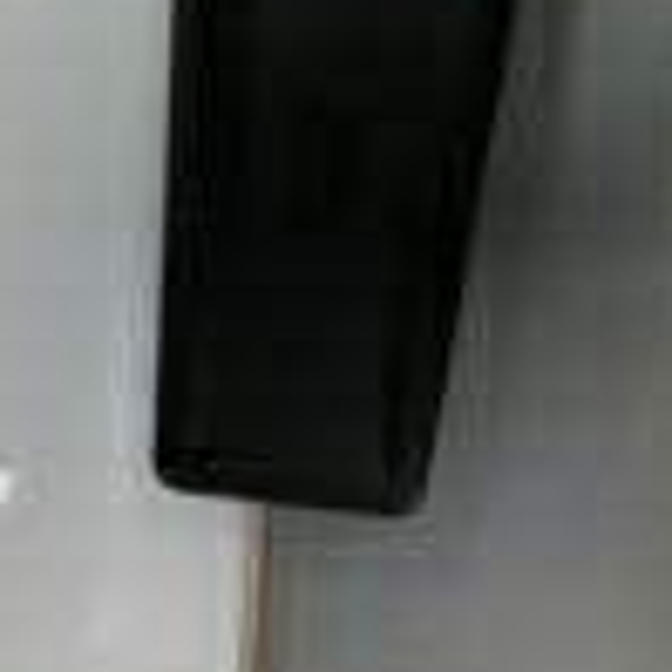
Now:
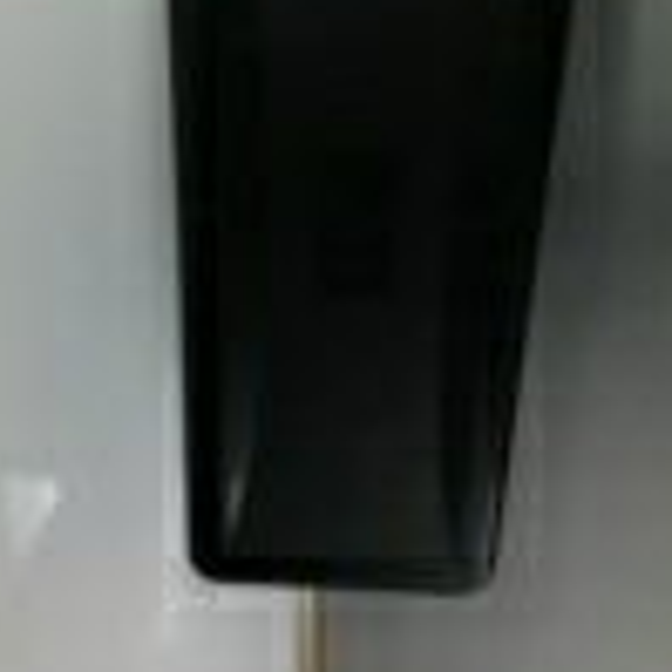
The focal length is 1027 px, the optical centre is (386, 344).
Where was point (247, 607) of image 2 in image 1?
[200, 536]
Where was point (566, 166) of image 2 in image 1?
[514, 149]
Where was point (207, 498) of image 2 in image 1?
[173, 411]
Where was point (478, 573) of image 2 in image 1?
[410, 494]
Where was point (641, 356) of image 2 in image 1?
[572, 327]
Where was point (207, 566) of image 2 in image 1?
[168, 474]
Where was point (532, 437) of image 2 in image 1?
[471, 396]
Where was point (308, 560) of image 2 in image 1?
[260, 473]
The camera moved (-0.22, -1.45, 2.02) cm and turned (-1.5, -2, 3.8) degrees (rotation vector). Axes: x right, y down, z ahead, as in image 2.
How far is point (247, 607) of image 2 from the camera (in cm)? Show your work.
In image 1: (200, 536)
Lens distortion: small
Corrected for the turn = (200, 536) rotated by (1.5, 2, -3.8) degrees = (250, 518)
Parallax in y = 518 - 607 = -89 px
Pixels from centre = 518 - 344 = 174 px
Depth = (focal length · move down - pixels from centre · move ahead) / parallax = (1027 · (-1.45) - 174 · 2.02) / (-89) = (-1489.15 - 351.48) / (-89) = -1840.63 / (-89) = 20.7 cm
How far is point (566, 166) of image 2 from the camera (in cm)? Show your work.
In image 1: (514, 149)
Lens distortion: small
Corrected for the turn = (514, 149) rotated by (1.5, 2, -3.8) degrees = (537, 111)
Parallax in y = 111 - 166 = -55 px
Pixels from centre = 111 - 344 = -233 px
Depth = (focal length · move down - pixels from centre · move ahead) / parallax = (1027 · (-1.45) - (-233) · 2.02) / (-55) = (-1489.15 - (-470.66)) / (-55) = -1018.49 / (-55) = 18.5 cm
